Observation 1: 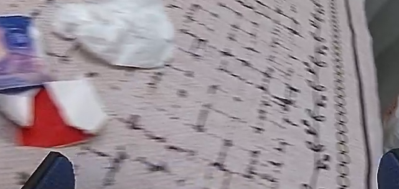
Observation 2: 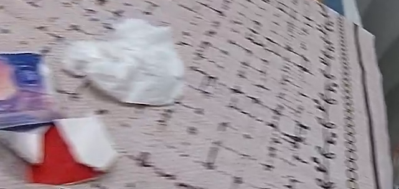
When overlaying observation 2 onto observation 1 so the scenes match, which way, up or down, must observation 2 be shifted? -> Up
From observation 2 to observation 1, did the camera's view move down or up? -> Down
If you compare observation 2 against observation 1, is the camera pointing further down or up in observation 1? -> Down
